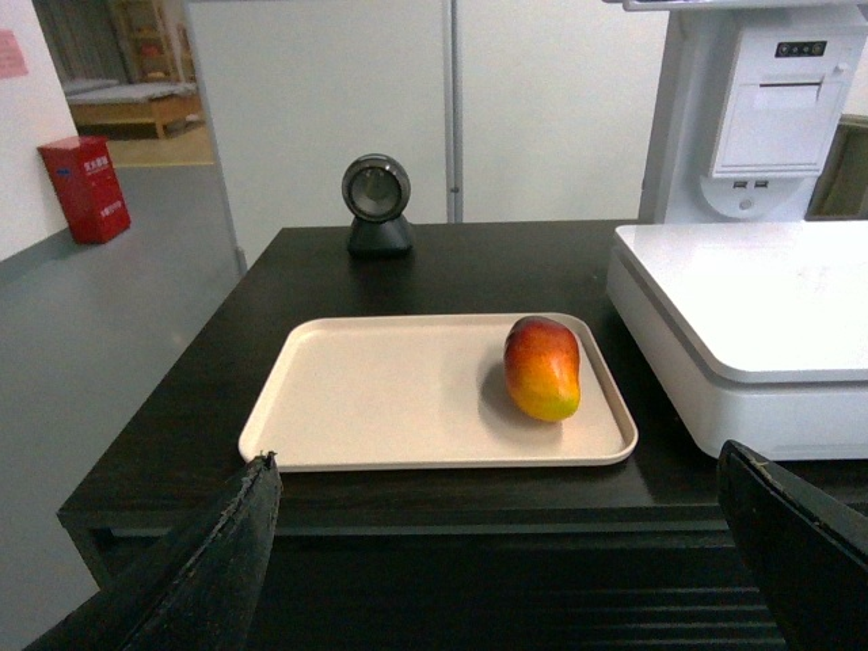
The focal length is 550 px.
Seen from the wrist camera, if the oval red-and-yellow mango at (544, 365) were carried over to a box held by the gripper, which way would the oval red-and-yellow mango at (544, 365) move, right or left? Left.
To tap the oval red-and-yellow mango at (544, 365) on the edge farthest from the gripper, which edge should the gripper aim for, right or left as seen by the camera? Right.
